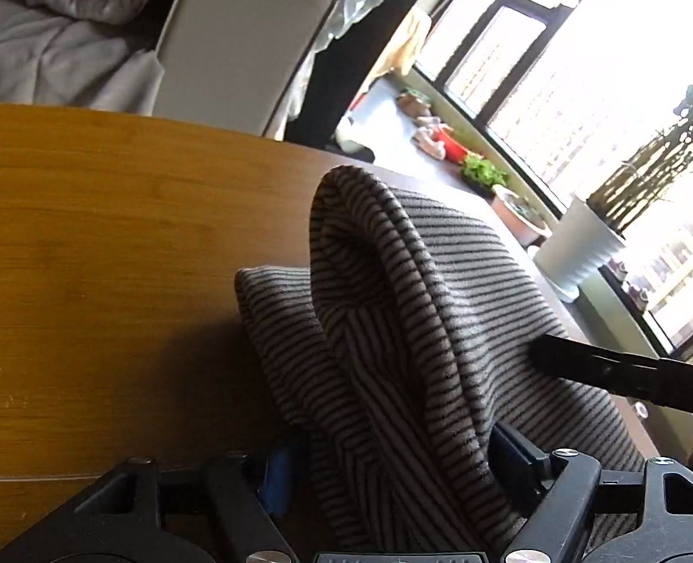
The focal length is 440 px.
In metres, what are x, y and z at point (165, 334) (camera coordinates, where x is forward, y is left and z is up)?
(0.179, 0.079, -0.021)

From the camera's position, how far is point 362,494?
0.427ft

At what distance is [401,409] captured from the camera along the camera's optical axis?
130 millimetres

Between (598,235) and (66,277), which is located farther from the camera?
(598,235)

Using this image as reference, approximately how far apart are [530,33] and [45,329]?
10.610 feet

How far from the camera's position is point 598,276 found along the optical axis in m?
1.842

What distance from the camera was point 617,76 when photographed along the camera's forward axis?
1954 mm

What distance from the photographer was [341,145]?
1681 mm

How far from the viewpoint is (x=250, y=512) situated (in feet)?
0.245

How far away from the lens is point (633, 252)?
1.801 meters

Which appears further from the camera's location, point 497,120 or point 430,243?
point 497,120

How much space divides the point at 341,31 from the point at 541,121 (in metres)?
1.979

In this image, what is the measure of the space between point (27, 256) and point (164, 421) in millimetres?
106

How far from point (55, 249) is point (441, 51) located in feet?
12.341

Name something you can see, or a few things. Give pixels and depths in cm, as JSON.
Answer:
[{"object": "wooden counter", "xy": [73, 233], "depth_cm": 19.1}, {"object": "grey-and-black striped knit garment", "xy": [396, 351], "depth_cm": 13.5}, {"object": "white potted palm", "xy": [579, 251], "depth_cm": 165.0}]

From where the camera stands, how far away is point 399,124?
259.2cm

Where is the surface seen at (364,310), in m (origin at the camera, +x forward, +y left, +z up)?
(0.142, -0.006, -0.009)

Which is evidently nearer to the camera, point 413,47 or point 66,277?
point 66,277
